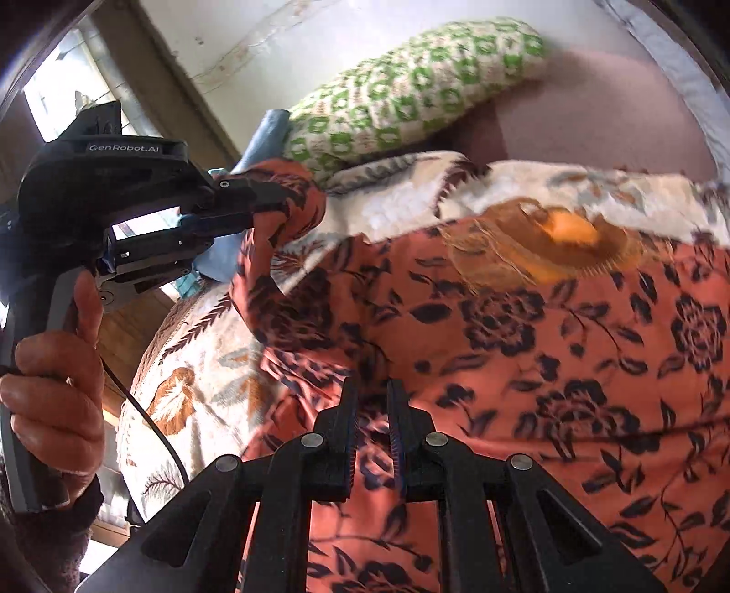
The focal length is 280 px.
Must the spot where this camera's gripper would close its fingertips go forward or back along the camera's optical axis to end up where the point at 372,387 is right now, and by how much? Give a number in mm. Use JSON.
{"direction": "forward", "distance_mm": 71}

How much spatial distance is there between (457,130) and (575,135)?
211 mm

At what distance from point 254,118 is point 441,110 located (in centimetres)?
81.6

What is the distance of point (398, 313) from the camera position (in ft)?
0.80

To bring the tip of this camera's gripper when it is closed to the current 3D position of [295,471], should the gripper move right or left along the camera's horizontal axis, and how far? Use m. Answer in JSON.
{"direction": "left", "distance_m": 0.021}

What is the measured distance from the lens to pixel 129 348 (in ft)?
2.04

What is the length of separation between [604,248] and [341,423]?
0.866 ft

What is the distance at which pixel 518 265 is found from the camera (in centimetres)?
23.2

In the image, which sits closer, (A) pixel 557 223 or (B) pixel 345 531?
(B) pixel 345 531

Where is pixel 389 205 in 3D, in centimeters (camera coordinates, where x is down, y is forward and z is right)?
(-15.7, 39.3, 2.9)

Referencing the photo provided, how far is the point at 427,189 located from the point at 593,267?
0.828 feet

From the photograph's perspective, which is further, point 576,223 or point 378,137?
point 378,137

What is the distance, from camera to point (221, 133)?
80.2cm

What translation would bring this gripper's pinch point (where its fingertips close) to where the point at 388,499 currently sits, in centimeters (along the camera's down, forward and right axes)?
(8.0, 1.7, 1.0)

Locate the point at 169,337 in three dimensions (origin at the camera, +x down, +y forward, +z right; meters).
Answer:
(0.047, 0.417, -0.367)

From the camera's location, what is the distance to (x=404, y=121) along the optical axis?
1.145 feet

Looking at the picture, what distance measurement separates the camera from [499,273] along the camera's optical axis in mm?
235

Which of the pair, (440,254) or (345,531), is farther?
(440,254)

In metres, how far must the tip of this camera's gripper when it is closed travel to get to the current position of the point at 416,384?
0.07

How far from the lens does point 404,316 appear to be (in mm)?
239

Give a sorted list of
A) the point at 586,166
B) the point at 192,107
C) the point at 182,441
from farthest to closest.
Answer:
the point at 192,107 → the point at 586,166 → the point at 182,441

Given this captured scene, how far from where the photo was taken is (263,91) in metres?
0.69

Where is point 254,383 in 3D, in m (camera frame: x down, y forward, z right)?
(0.070, 0.251, -0.112)

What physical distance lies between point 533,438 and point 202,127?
118.7cm

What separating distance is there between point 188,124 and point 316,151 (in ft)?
2.43

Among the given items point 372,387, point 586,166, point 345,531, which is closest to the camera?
point 345,531

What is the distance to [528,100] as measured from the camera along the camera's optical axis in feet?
0.98
